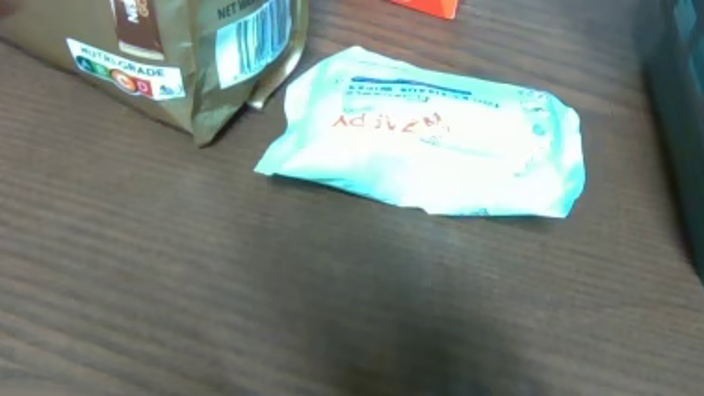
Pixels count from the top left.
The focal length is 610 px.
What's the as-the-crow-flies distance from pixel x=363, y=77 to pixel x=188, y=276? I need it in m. 0.106 m.
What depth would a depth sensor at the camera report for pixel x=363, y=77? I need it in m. 0.253 m.
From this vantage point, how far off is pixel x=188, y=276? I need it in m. 0.222 m.
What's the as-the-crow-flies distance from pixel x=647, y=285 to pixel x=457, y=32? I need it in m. 0.166 m.
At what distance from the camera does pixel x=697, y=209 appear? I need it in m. 0.242 m.
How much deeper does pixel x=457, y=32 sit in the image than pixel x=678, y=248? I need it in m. 0.079 m.
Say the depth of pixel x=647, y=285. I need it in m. 0.236 m.
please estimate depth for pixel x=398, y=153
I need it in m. 0.236 m.
